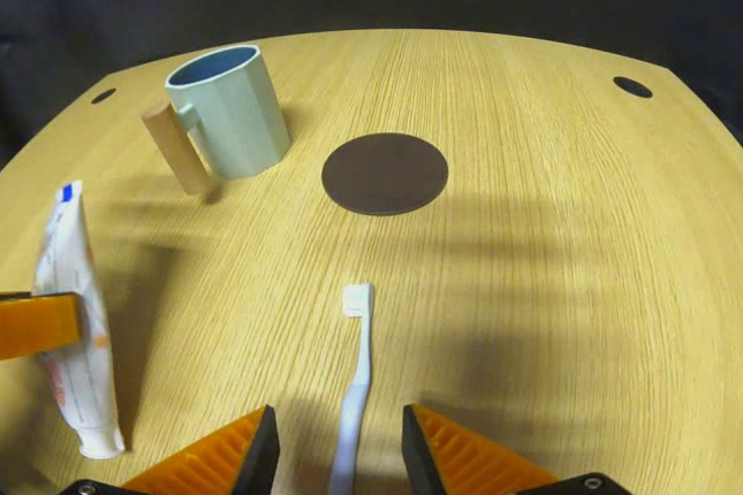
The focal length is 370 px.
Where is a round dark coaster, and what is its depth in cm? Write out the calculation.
Position in the image: (385, 173)
Endpoints: (321, 174), (448, 174)
Span in the image = 448 - 321 = 127 px
True span ~ 8.8 cm
Depth = focal length * true span / span in the image = 370 * 8.8 / 127 = 25.6 cm
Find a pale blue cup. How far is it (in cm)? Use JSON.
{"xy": [229, 112], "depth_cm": 22.6}
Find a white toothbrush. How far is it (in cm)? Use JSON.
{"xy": [351, 405], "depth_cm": 15.8}
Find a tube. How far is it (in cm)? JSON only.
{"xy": [84, 380], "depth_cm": 14.6}
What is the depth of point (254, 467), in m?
0.095
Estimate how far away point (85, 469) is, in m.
0.151
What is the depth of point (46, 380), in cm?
19.4
